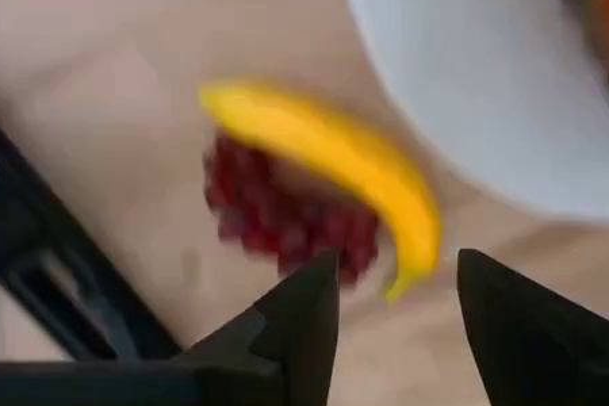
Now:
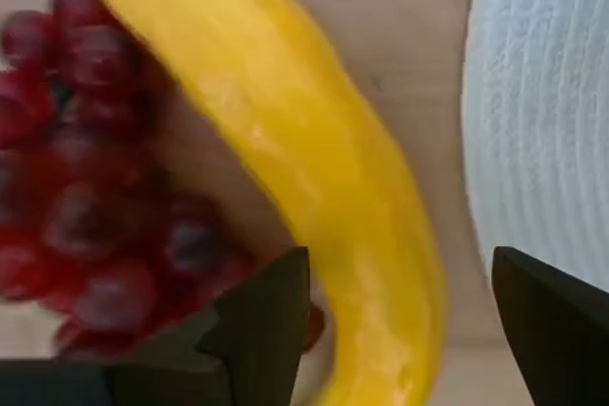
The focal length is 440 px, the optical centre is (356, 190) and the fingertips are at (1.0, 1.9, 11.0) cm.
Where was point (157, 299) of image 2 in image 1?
[306, 234]
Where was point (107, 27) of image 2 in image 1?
[240, 147]
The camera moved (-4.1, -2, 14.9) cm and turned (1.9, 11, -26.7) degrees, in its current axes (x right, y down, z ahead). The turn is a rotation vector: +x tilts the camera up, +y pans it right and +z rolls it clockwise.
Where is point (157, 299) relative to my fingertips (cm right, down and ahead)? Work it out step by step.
Match in image 1: (306, 234)
Lens distortion: small
Without the rotation = (306, 234) rotated by (-1.9, -11, 26.7) degrees = (201, 202)
Parallax in y = 202 - 299 = -97 px
Pixels from centre = 202 - 190 = 12 px
Depth = (focal length * move down - pixels from centre * move ahead) / parallax = (440 * (-2) - 12 * 14.9) / (-97) = (-880 - 178.8) / (-97) = -1058.8 / (-97) = 10.9 cm
Right of the camera = (x - centre x) * depth / focal length = (157 - 356) * 10.9 / 440 = -4.9 cm
Down from the camera = (y - centre y) * depth / focal length = (299 - 190) * 10.9 / 440 = 2.7 cm
Offset = (right, down, depth) - fingertips = (-4.9, 2.7, 10.9) - (1.0, 1.9, 11.0) = (-5.9, 0.8, -0.1) cm
Between the fingers? no
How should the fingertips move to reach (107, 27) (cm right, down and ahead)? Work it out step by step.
Match in image 1: (240, 147)
Lens distortion: small
Without the rotation = (240, 147) rotated by (-1.9, -11, 26.7) degrees = (179, 88)
Parallax in x = 179 - 107 = 72 px
Pixels from centre = 179 - 356 = -177 px
Depth = (focal length * move right - pixels from centre * move ahead) / parallax = (440 * (-4.1) - (-177) * 14.9) / 72 = (-1804 - (-2637.3)) / 72 = 833.3 / 72 = 11.6 cm
Right of the camera = (x - centre x) * depth / focal length = (107 - 356) * 11.6 / 440 = -6.6 cm
Down from the camera = (y - centre y) * depth / focal length = (27 - 190) * 11.6 / 440 = -4.3 cm
Offset = (right, down, depth) - fingertips = (-6.6, -4.3, 11.6) - (1.0, 1.9, 11.0) = (-7.6, -6.2, 0.6) cm
Between the fingers? no
